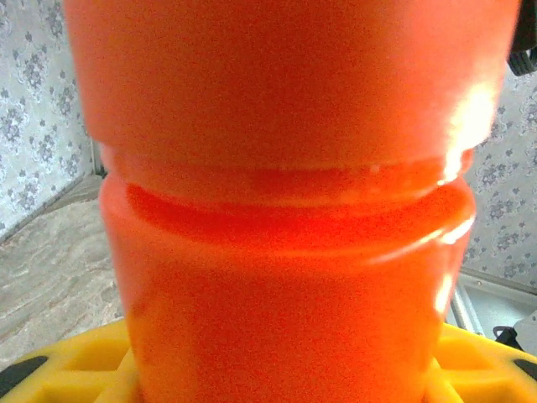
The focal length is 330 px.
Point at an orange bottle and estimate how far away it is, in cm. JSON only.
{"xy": [288, 142], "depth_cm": 4.3}
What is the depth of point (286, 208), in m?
0.047
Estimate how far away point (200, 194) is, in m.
0.048
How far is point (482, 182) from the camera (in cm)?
63.6
